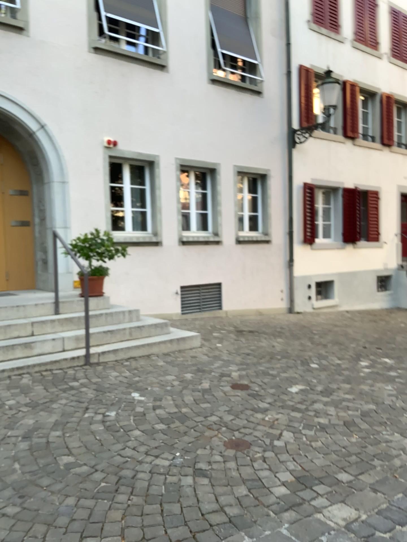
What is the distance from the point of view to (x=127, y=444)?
3.09m

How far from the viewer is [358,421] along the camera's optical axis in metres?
3.64

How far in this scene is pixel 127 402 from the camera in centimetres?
389

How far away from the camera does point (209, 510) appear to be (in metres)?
2.42

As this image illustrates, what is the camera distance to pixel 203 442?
3166 mm

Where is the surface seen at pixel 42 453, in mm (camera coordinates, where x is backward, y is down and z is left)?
(-2932, 1214, 1033)

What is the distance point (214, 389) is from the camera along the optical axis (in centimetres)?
421

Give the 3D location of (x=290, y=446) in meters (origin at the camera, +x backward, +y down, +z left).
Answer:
(-3.16, 1.26, -0.61)

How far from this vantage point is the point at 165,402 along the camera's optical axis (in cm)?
389

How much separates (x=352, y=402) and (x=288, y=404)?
1.80ft

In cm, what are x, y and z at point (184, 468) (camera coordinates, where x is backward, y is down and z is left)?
(-280, 125, 11)

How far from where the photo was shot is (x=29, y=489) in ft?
8.26

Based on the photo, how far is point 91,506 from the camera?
7.84ft

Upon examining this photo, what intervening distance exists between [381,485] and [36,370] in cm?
351

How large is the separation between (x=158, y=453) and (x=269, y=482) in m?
0.76
